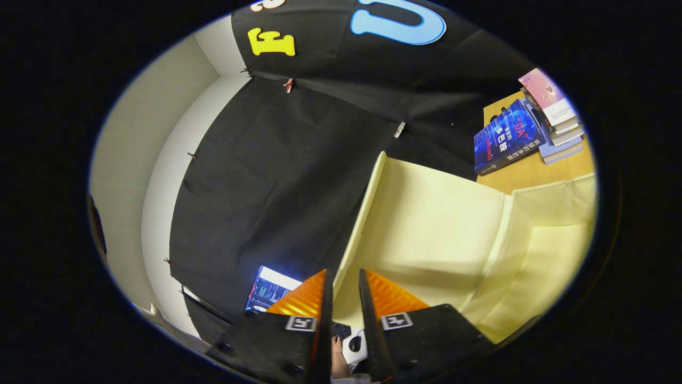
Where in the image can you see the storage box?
(543, 256)

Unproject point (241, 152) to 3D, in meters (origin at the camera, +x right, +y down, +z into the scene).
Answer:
(-0.600, -0.306, 0.840)

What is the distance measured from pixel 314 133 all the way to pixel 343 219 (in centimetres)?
52.5

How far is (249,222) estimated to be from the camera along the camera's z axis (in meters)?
0.793

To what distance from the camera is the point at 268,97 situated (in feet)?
2.847

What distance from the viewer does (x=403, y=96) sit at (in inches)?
26.20

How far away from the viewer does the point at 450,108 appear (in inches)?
23.11

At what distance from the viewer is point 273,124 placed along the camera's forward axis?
852 mm

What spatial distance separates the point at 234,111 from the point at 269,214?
2.898 ft

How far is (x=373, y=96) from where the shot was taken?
0.740 m

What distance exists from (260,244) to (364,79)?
107.4 cm

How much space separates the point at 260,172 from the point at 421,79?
919mm

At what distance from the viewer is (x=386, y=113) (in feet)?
2.616

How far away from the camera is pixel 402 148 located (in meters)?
0.806

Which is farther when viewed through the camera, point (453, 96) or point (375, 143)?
point (375, 143)

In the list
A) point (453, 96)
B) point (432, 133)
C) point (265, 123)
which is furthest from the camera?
point (265, 123)

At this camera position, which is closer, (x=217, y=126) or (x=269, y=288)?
(x=269, y=288)

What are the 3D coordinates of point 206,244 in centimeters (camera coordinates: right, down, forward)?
(-83.9, 31.5, 77.0)
